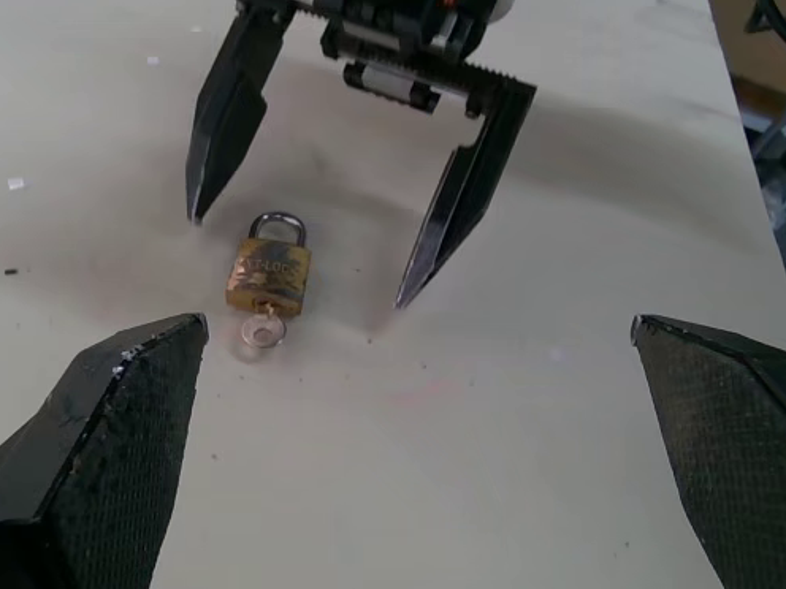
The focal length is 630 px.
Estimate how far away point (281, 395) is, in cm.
16.9
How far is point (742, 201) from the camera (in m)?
0.28
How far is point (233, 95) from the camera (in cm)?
20.3
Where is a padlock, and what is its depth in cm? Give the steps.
Pixel: (273, 268)
Edges: (237, 256), (307, 270)
Size in the image = √((307 - 237)² + (270 - 256)²) = 71 px
Actual size ≈ 2.2 cm
Distance from the camera = focal length × actual size / size in the image = 630 × 2.2 / 71 = 19.5 cm
